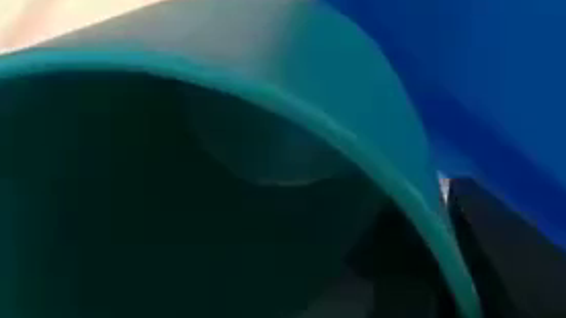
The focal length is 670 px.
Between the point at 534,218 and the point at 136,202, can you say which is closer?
the point at 136,202

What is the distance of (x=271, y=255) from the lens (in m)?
0.150

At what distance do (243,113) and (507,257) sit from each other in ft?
0.326

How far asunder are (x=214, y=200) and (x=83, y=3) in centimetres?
11.8

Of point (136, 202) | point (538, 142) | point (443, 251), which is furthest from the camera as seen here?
point (538, 142)

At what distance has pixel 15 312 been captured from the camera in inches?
4.64

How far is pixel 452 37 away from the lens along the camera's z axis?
223 mm

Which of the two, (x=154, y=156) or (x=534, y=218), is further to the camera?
(x=534, y=218)

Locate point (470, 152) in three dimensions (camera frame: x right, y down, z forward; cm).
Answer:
(6.8, -0.2, 23.4)

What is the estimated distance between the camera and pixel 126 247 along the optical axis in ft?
0.461

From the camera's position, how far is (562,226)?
23.9 cm

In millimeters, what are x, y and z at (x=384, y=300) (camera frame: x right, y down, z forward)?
(10, 14, 65)

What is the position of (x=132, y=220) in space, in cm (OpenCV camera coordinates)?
(-3.1, 1.2, 14.5)

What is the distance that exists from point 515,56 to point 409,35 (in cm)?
3.8

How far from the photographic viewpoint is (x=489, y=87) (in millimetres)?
226

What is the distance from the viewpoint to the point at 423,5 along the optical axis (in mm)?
221

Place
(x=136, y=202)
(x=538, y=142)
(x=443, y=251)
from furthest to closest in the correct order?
1. (x=538, y=142)
2. (x=136, y=202)
3. (x=443, y=251)

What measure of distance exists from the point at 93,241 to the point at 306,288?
0.140ft

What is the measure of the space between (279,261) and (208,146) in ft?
0.120

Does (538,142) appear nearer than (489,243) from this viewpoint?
No

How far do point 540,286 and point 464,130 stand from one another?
0.172m

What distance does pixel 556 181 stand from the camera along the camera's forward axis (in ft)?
0.767

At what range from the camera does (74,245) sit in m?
0.132
